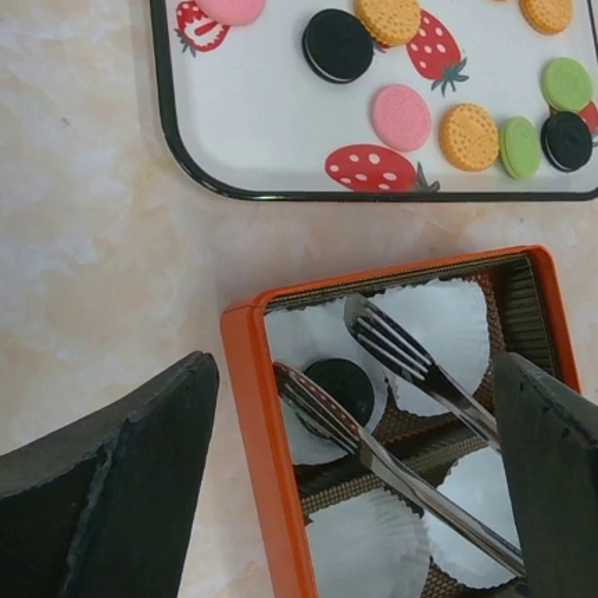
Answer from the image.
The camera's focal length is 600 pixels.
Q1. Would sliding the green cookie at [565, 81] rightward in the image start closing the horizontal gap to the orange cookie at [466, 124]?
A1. No.

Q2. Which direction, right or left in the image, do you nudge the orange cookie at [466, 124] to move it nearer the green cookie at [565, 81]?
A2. Right.

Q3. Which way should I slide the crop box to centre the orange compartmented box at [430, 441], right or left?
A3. Right.

